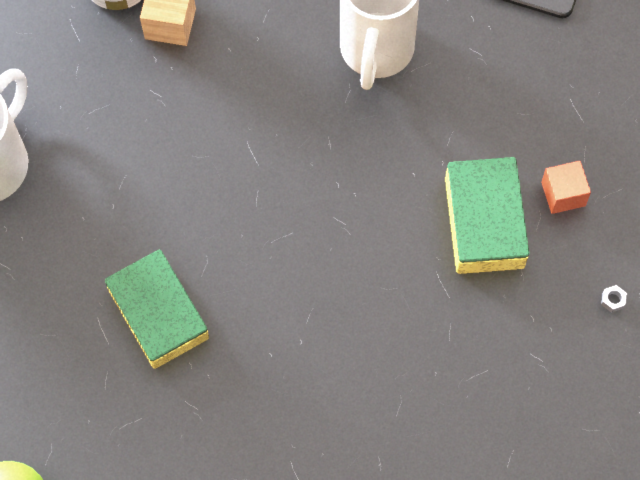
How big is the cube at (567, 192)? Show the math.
Physical size ≈ 4.0 cm
Opposite edges: (560, 165), (571, 208)
Size in the image = √((571 − 560)² + (208 − 165)²) = 44 px
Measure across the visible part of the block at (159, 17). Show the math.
Physical size ≈ 4.7 cm
Opposite edges: (141, 15), (191, 23)
Size in the image = √((191 − 141)² + (23 − 15)²) = 51 px
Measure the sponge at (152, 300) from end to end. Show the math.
Physical size ≈ 8.9 cm
Opposite edges: (132, 264), (182, 352)
Size in the image = √((182 − 132)² + (352 − 264)²) = 101 px
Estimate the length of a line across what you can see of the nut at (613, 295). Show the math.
Physical size ≈ 2.2 cm
Opposite edges: (613, 286), (613, 311)
Size in the image = 311 − 286 = 25 px
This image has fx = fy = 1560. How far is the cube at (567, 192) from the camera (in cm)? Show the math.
Depth = focal length × physical size ÷ size in the image = 1560 × 4.0 ÷ 44 = 141.8 cm
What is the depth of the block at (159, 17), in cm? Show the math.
Depth = focal length × physical size ÷ size in the image = 1560 × 4.7 ÷ 51 = 143.8 cm
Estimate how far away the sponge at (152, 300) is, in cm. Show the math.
Depth = focal length × physical size ÷ size in the image = 1560 × 8.9 ÷ 101 = 137.5 cm
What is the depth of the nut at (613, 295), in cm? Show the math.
Depth = focal length × physical size ÷ size in the image = 1560 × 2.2 ÷ 25 = 137.3 cm
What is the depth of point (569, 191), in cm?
137.2
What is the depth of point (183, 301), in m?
1.343
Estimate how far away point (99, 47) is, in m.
1.464
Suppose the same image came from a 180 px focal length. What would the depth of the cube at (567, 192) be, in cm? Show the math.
Depth = focal length × physical size ÷ size in the image = 180 × 4.0 ÷ 44 = 16.4 cm
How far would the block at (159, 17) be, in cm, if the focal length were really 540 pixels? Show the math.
Depth = focal length × physical size ÷ size in the image = 540 × 4.7 ÷ 51 = 49.8 cm
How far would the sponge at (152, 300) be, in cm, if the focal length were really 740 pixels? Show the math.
Depth = focal length × physical size ÷ size in the image = 740 × 8.9 ÷ 101 = 65.2 cm
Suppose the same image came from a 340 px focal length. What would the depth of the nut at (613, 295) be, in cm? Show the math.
Depth = focal length × physical size ÷ size in the image = 340 × 2.2 ÷ 25 = 29.9 cm
